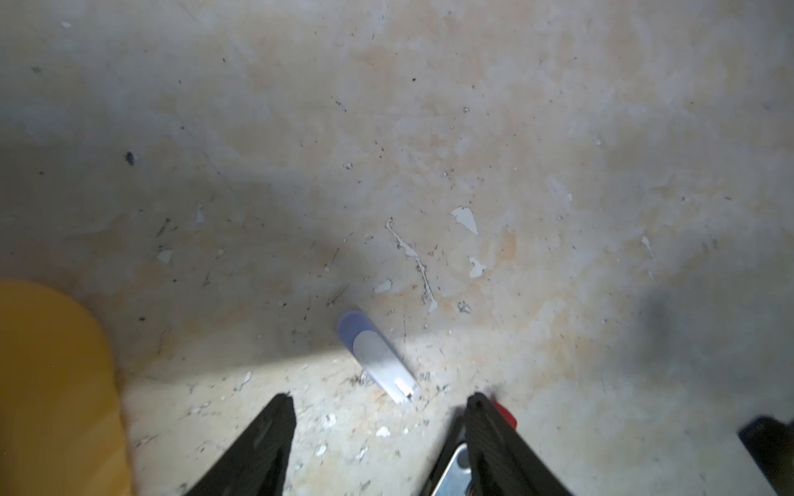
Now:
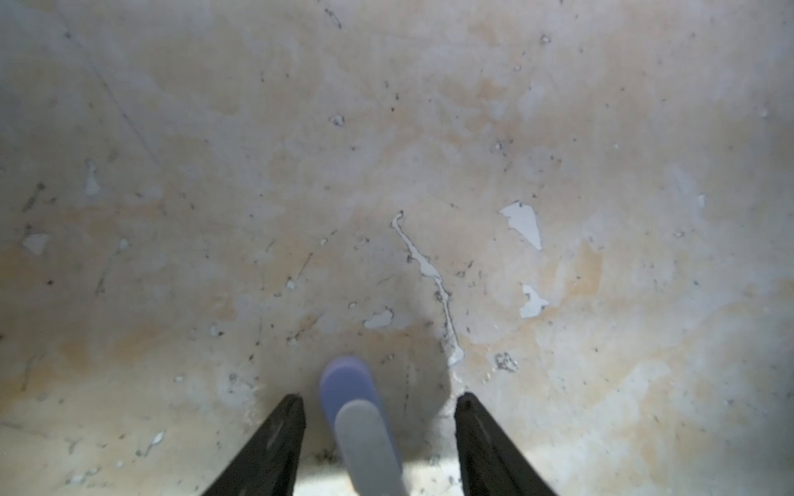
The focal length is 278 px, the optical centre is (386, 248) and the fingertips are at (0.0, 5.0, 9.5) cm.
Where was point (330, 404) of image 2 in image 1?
[347, 337]
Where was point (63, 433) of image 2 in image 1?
[185, 380]
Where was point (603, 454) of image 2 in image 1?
[532, 362]
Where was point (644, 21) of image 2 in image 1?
[522, 95]
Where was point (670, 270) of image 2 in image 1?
[557, 241]
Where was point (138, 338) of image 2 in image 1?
[232, 312]
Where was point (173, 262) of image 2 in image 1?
[252, 261]
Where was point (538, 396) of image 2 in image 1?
[487, 327]
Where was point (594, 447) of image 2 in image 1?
[526, 358]
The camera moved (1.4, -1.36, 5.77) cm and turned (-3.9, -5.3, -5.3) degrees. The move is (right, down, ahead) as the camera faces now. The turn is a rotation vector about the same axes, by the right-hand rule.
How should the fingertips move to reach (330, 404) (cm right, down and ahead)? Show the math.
In image 1: (347, 337)
Lens distortion: small
Corrected for the turn = (347, 337) rotated by (3.9, 5.3, 5.3) degrees = (366, 313)
Disparity in y = 313 - 404 = -91 px
Pixels from centre = 313 - 248 = 65 px
Depth = (focal length * move down - pixels from centre * move ahead) / disparity = (278 * (-1.36) - 65 * 5.77) / (-91) = (-378.08 - 375.05) / (-91) = -753.13 / (-91) = 8.3 cm
Right of the camera: about -1.7 cm
Down from the camera: about 4.3 cm
From the fingertips = (right, down, depth) - fingertips = (-1.7, 4.3, 8.3) - (0.0, 5.0, 9.5) = (-1.7, -0.7, -1.2) cm
Between the fingers? maybe
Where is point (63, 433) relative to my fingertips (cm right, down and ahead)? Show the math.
In image 1: (185, 380)
Lens distortion: small
Corrected for the turn = (185, 380) rotated by (3.9, 5.3, 5.3) degrees = (217, 334)
Disparity in x = 217 - 63 = 154 px
Pixels from centre = 217 - 386 = -169 px
Depth = (focal length * move right - pixels from centre * move ahead) / disparity = (278 * 1.4 - (-169) * 5.77) / 154 = (389.2 - (-975.13)) / 154 = 1364.33 / 154 = 8.9 cm
Right of the camera: about -10.4 cm
Down from the camera: about 5.5 cm
From the fingertips = (right, down, depth) - fingertips = (-10.4, 5.5, 8.9) - (0.0, 5.0, 9.5) = (-10.4, 0.5, -0.6) cm
Between the fingers? no
